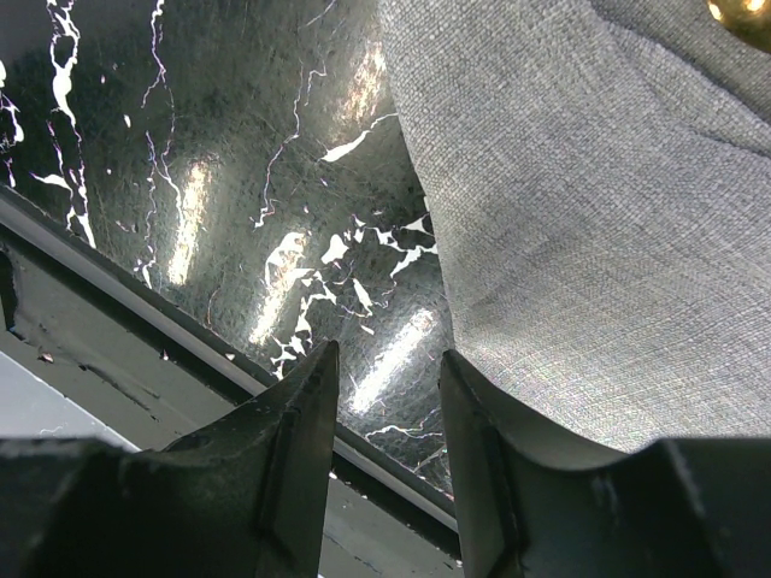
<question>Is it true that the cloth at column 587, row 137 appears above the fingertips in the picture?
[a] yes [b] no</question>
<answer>a</answer>
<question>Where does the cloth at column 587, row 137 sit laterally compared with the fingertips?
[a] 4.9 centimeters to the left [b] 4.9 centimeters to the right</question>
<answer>b</answer>
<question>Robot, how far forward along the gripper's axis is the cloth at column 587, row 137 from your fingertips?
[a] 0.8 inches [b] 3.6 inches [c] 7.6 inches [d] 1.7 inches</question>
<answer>a</answer>
